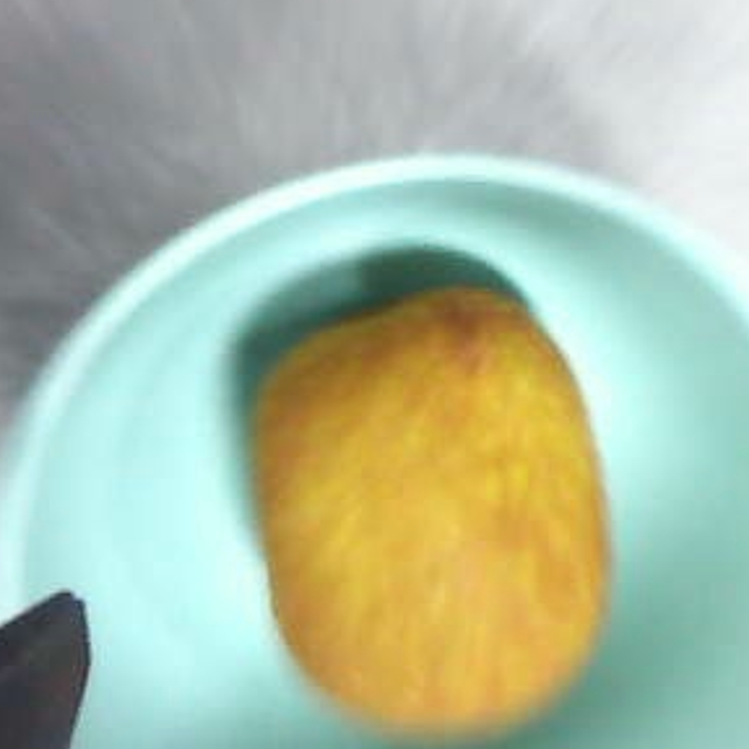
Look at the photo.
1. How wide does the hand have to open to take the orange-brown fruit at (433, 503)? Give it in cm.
Roughly 5.3 centimeters
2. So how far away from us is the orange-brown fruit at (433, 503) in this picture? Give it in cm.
Roughly 16.8 centimeters
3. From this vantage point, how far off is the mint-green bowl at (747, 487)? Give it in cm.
Roughly 18.3 centimeters
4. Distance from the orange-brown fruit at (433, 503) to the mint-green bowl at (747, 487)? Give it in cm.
Roughly 5.0 centimeters
